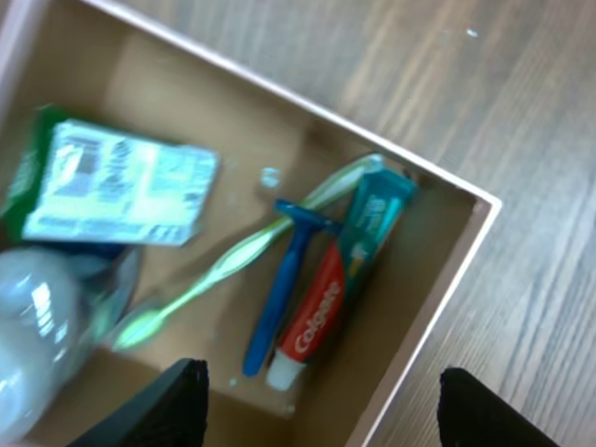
- how much farther the spot at pixel (384, 128) is than the spot at pixel (98, 195): 60 mm
- depth to the spot at pixel (30, 78): 182 mm
- closest between the spot at pixel (274, 16) and the spot at pixel (516, 284): the spot at pixel (274, 16)
